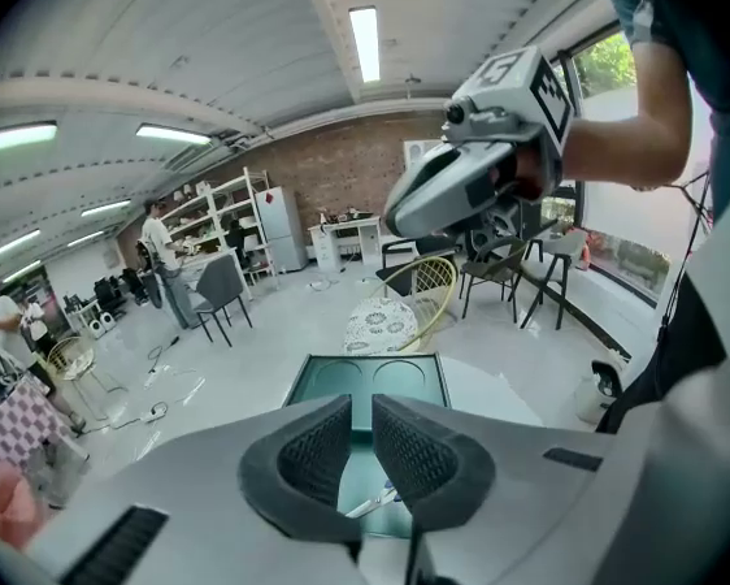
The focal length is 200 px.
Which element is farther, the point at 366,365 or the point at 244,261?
the point at 244,261

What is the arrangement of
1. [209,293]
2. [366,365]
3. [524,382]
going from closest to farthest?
[366,365] → [524,382] → [209,293]

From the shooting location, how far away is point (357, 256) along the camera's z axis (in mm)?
6560

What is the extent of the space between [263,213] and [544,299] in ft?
23.208

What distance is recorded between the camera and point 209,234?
558.7 centimetres

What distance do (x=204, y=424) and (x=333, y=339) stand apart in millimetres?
1839

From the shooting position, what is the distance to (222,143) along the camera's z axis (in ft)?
14.336

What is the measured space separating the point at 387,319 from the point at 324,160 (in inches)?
231.70

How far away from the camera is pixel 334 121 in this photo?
4.621 metres

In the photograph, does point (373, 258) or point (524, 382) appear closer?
point (524, 382)

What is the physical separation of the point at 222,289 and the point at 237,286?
27.1 centimetres

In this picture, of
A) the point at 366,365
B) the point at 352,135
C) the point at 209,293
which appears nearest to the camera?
the point at 366,365

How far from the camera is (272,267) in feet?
17.375

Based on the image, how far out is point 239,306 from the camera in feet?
13.095

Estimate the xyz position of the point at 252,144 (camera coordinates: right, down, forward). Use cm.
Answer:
(-345.9, -462.1, 481.1)

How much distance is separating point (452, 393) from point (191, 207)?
29.736ft

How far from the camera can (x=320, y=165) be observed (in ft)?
17.819

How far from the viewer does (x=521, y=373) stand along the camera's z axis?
171.3 cm

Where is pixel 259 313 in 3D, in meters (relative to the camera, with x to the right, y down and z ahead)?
(-2.084, 0.414, 3.579)

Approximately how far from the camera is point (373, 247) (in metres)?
5.910

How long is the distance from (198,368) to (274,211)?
15.076ft

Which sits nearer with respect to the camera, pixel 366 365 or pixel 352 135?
pixel 366 365

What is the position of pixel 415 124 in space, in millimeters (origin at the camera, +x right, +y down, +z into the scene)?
(1475, -4968, 4718)
